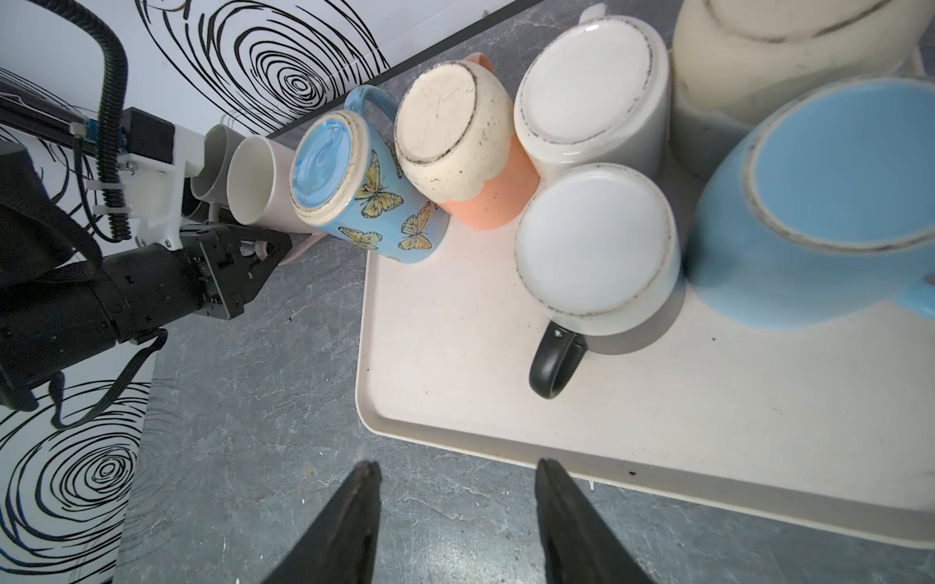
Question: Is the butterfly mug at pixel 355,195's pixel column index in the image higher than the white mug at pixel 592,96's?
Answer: no

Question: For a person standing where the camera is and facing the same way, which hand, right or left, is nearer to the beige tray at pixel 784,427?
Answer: right

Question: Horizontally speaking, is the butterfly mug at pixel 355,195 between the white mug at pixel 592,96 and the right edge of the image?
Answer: no

